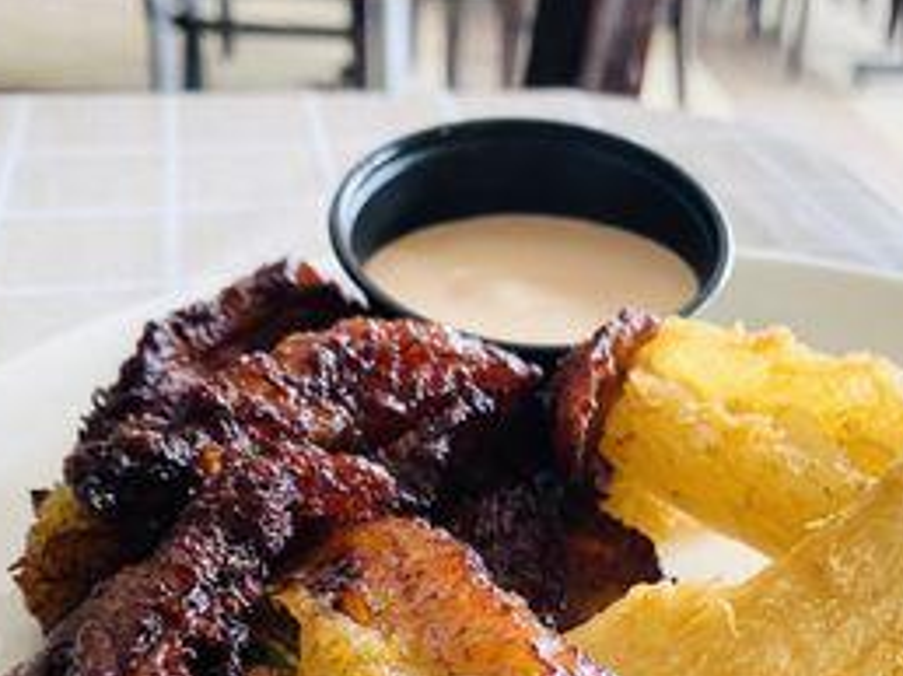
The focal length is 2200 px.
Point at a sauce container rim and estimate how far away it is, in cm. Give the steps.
Position in the image: (537, 134)
Edge pixels: (330, 197), (722, 215)
Size in pixels = sqrt((722 - 330)^2 + (215 - 197)^2) = 392 px
Physical size ≈ 7.0 cm
Depth = focal length * physical size / size in pixels = 2200 * 7.0 / 392 = 39.3 cm
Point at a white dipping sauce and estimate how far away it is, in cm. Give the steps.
Position in the image: (530, 274)
Edge pixels: (365, 267), (698, 281)
Size in pixels = sqrt((698 - 365)^2 + (281 - 267)^2) = 333 px
Physical size ≈ 6.0 cm
Depth = focal length * physical size / size in pixels = 2200 * 6.0 / 333 = 39.6 cm
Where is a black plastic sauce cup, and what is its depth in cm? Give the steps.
Position in the image: (523, 190)
Edge pixels: (337, 190), (722, 215)
Size in pixels = sqrt((722 - 337)^2 + (215 - 190)^2) = 386 px
Physical size ≈ 7.1 cm
Depth = focal length * physical size / size in pixels = 2200 * 7.1 / 386 = 40.5 cm
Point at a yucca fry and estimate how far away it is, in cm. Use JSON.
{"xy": [901, 583], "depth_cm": 28.8}
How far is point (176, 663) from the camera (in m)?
0.267
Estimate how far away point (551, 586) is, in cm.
31.6
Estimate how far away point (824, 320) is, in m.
0.396
